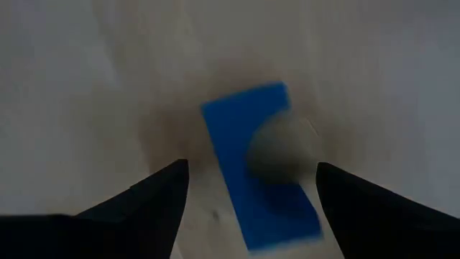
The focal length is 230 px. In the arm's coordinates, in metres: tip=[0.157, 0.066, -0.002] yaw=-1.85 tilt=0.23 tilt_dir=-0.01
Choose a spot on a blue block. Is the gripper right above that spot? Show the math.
Blue block: at (277, 216)
Spot straight below the gripper: (254, 169)
Gap right in the image ≈ 0.008 m
Gap up in the image ≈ -0.014 m
Image right, in the arm's axes = (cos(yaw), sin(yaw)) = (cos(-1.85), sin(-1.85)) = (-0.276, -0.961)
Image up, in the arm's axes = (-sin(yaw), cos(yaw)) = (0.961, -0.276)
Move = gap right × image right + gap up × image up = 0.008 × (-0.276, -0.961) + (-0.014) × (0.961, -0.276) = (-0.016, -0.004) m
Goal = tip + move = (0.157, 0.066) + (-0.016, -0.004) = (0.141, 0.062) m
Length of the move = √((-0.016)² + (-0.004)²) = 0.016 m
Lined up (within 0.02 m)? 0.016 < 0.02, so yes
